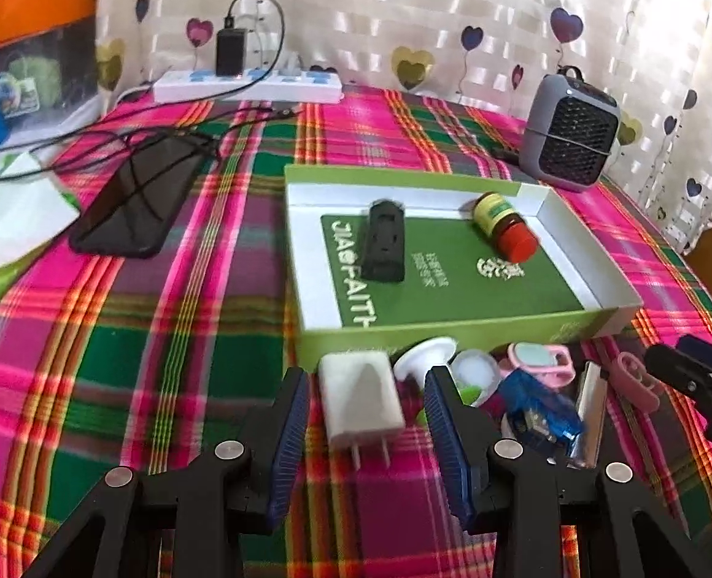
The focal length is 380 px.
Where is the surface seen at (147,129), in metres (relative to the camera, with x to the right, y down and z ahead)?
(-0.229, -0.172, 0.340)

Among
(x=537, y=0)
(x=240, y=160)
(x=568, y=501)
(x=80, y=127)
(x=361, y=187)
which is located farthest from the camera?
(x=537, y=0)

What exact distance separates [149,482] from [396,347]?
126 mm

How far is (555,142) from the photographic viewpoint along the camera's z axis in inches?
13.87

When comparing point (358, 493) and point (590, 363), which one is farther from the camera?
point (590, 363)

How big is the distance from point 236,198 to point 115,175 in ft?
0.37

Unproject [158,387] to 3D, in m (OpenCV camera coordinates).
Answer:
(-0.096, 0.048, 0.163)

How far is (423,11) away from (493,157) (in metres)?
0.26

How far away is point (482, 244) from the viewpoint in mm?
280

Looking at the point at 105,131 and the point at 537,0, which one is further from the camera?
the point at 537,0

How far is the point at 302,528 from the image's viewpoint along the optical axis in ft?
0.43

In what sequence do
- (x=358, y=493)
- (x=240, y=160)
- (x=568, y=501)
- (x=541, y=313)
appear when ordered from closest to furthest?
(x=568, y=501) → (x=358, y=493) → (x=541, y=313) → (x=240, y=160)

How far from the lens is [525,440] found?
0.15 meters

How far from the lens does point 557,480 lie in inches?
2.69

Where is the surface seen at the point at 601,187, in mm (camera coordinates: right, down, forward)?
(358, -146, 453)

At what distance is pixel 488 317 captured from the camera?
228mm

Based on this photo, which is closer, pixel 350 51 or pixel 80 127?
pixel 80 127

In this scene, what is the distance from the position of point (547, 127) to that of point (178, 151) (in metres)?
0.37

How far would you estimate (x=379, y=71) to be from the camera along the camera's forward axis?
0.52 metres

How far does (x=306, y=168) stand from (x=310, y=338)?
14.5cm

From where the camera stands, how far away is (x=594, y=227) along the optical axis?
344 mm

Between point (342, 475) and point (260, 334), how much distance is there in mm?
85

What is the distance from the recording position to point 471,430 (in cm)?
8.5
